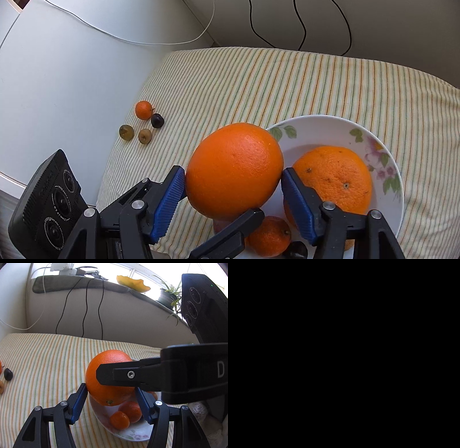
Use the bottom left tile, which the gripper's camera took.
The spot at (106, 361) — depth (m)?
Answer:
I'd estimate 0.105 m.
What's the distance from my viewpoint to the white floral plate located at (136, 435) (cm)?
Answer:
10.3 cm, roughly.
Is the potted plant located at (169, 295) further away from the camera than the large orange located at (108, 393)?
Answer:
Yes
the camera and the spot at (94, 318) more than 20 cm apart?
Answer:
Yes
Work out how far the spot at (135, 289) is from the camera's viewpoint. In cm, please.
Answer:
Estimated at 36.2 cm.
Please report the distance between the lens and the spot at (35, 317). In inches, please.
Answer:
About 11.8 in.
